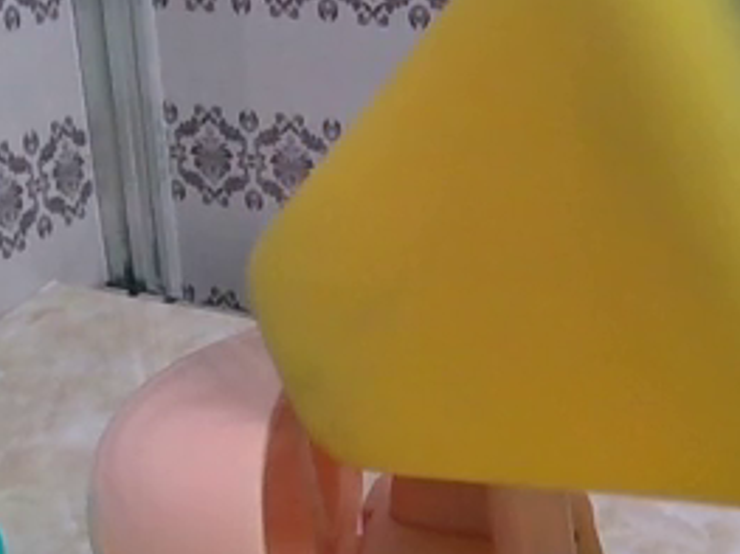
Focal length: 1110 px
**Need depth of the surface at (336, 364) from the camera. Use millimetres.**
About 66 mm

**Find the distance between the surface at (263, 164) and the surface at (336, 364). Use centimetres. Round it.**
About 69 cm

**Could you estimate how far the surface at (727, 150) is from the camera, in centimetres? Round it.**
About 5 cm

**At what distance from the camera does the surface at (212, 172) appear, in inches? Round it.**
About 30 in

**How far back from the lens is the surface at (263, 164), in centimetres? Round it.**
About 75 cm

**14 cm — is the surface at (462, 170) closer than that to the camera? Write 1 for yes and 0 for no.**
1

